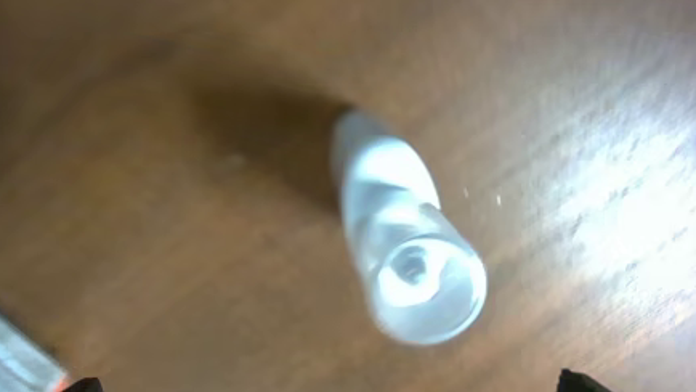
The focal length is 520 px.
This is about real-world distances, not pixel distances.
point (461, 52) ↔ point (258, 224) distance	0.131 meters.
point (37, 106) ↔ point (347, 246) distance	0.170 meters.
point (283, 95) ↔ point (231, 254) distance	0.087 meters.
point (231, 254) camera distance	0.273 meters.
